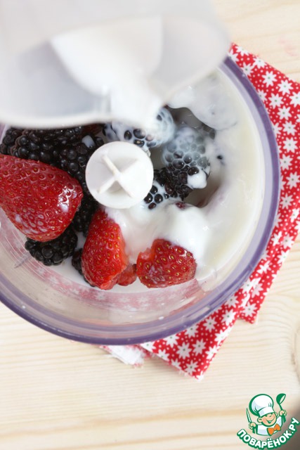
[request] Distance, the strawberry at (105, 254) to the blackberry at (45, 143)? Report lengths in cm. Leave out the unit.
[reply] 5.1
[request] Looking at this picture, how long is the strawberry at (105, 254)? Report lengths in cm. Leave out the unit.
[reply] 3.2
[request] Looking at this photo, what's the depth of the strawberry at (105, 254)? Report lengths in cm. Leave out the unit.
[reply] 28.5
[request] Length of the blackberry at (45, 143) (longest side)? Report lengths in cm. Leave out the unit.
[reply] 3.0
